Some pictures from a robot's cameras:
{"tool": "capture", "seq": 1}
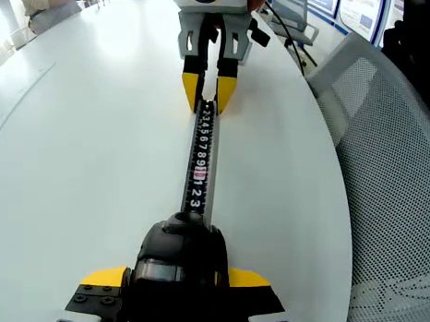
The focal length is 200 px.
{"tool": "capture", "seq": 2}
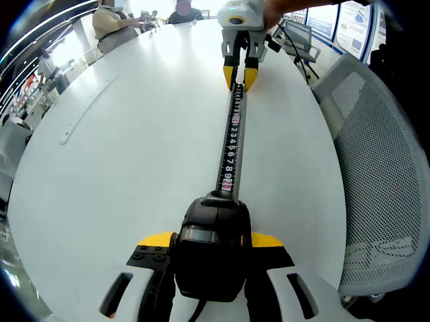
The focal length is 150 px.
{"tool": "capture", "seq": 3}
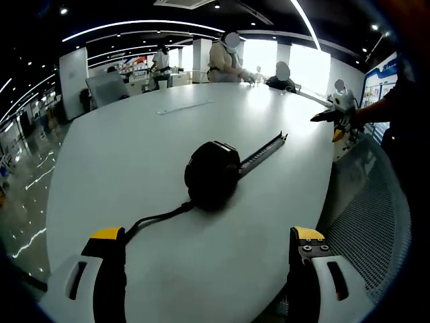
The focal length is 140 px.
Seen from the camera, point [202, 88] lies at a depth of 1019 millimetres.
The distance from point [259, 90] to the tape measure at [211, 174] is 1346 millimetres.
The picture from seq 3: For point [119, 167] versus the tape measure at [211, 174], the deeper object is point [119, 167].
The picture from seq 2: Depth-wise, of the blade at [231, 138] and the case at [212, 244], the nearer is the case.
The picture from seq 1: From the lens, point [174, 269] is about 64 millimetres away.
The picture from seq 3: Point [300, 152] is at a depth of 353 millimetres.
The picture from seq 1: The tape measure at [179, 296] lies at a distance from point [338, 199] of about 226 millimetres.
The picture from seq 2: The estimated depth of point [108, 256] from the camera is 127 millimetres.
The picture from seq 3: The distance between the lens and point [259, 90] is 1201 millimetres.
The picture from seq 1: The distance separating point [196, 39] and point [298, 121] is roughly 178 millimetres.
